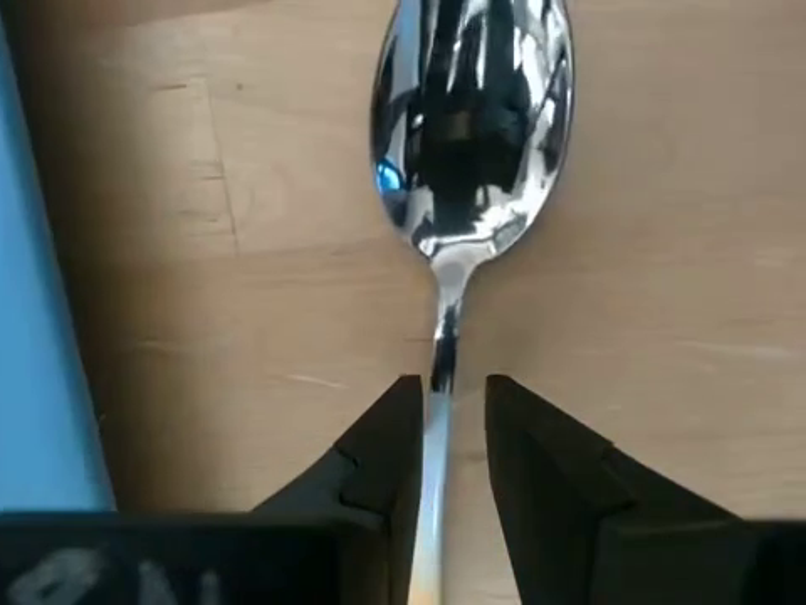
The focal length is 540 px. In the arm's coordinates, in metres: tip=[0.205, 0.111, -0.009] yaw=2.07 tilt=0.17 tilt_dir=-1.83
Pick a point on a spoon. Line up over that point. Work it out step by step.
Spoon: pixel (476, 69)
Spot straight below the gripper: (456, 390)
Gap right in the image: about 0.001 m
Gap up in the image: about 0.059 m
Image right, in the arm's axes = (cos(yaw), sin(yaw)) = (cos(2.07), sin(2.07)) = (-0.479, 0.878)
Image up, in the arm's axes = (-sin(yaw), cos(yaw)) = (-0.878, -0.479)
Move = gap right * image right + gap up * image up = 0.001 * (-0.479, 0.878) + 0.059 * (-0.878, -0.479) = (-0.052, -0.027) m
New position = tip + move = (0.205, 0.111) + (-0.052, -0.027) = (0.153, 0.084) m
Distance to move = sqrt((-0.052)^2 + (-0.027)^2) = 0.059 m
Already lined up (within 0.02 m)? 0.059 >= 0.02, so no
